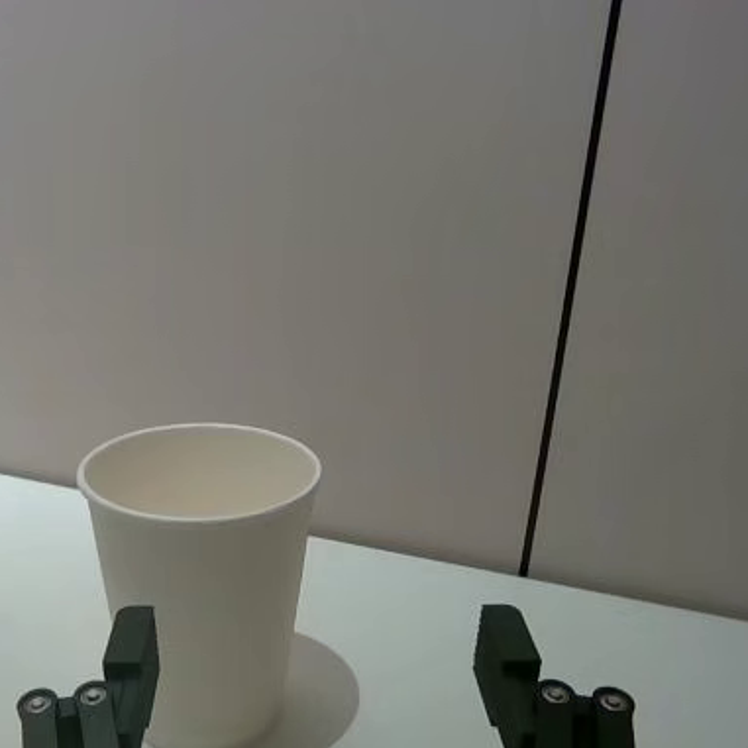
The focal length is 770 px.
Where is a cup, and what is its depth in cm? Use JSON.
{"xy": [193, 485], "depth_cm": 32.0}
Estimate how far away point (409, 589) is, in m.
0.41
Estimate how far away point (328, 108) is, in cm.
37.3
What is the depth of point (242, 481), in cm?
31.7
